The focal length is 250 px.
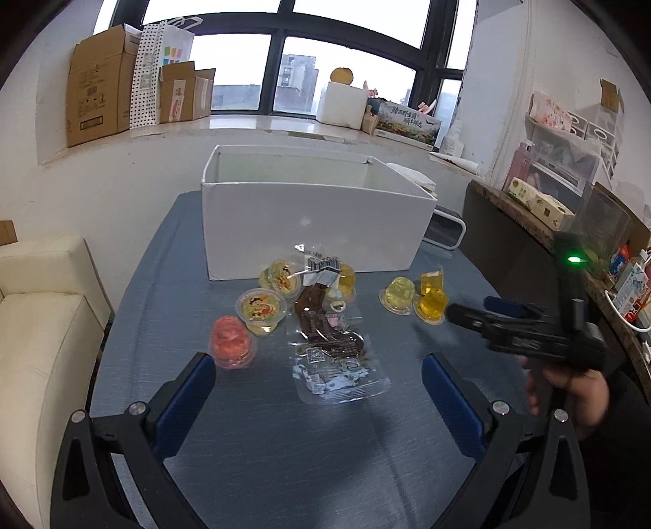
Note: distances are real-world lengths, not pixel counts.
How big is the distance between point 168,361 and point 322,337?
5.81 inches

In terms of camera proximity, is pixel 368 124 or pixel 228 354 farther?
pixel 368 124

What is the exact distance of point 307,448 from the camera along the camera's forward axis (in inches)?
6.31

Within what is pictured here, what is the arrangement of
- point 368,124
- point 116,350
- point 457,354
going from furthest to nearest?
point 368,124 > point 457,354 > point 116,350

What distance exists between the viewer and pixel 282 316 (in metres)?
0.222

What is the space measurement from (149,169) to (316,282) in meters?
0.527

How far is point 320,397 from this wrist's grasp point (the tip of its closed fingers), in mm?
91

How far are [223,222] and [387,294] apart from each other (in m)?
0.207

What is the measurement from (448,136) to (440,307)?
33.49 inches

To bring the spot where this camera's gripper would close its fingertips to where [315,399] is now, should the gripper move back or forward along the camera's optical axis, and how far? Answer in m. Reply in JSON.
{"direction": "forward", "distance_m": 0.063}

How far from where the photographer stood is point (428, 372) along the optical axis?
10.2 centimetres

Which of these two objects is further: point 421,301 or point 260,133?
point 260,133

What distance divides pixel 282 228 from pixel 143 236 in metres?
0.544

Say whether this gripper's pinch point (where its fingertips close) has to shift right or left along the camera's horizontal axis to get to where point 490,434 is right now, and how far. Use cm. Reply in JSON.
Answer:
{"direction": "right", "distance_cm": 5.4}

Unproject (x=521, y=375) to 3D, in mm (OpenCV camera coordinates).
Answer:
(270, 126, 237)

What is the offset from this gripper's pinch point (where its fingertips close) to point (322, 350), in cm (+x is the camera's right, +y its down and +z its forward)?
(0.2, 3.0, 9.9)

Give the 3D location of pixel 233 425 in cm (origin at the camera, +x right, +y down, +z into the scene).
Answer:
(-6.8, 11.1, 16.2)

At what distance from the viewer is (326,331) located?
9.25 inches

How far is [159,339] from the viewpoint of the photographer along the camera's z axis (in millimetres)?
202

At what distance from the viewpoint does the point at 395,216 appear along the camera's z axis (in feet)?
0.954

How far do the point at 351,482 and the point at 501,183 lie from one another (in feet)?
3.341

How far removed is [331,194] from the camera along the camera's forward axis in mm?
247

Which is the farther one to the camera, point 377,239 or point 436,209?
point 436,209

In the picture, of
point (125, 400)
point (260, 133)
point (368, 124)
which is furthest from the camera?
point (368, 124)

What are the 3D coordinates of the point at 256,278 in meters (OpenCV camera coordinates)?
(-0.077, -0.004, 0.292)

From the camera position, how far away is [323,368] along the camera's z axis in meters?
0.218

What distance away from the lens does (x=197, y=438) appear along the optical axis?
146 millimetres
